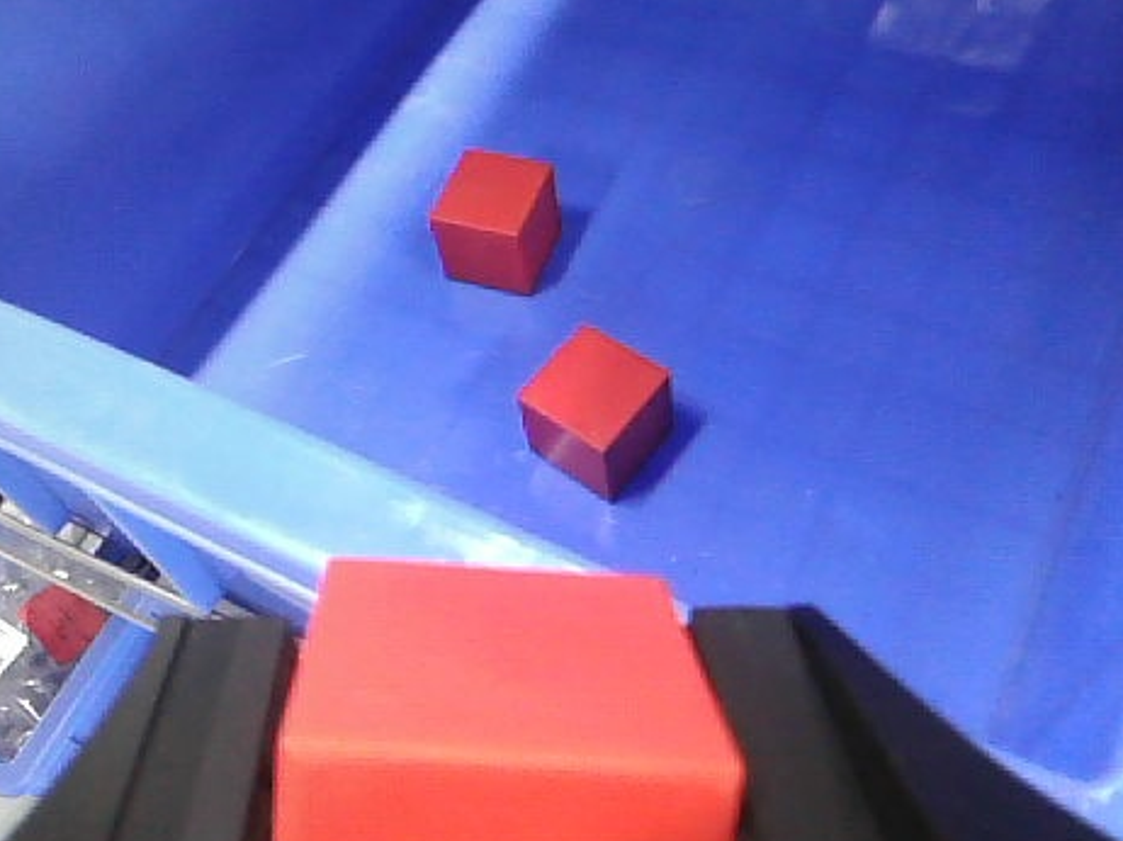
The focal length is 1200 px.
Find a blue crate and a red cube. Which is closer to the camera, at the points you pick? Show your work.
Blue crate: at (74, 394), depth ≈ 23.7 cm
Red cube: at (509, 757), depth ≈ 8.4 cm
Depths: 8.4 < 23.7
Answer: red cube
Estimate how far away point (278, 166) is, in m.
0.481
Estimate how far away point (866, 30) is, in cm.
49.4
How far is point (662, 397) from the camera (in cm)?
38.2
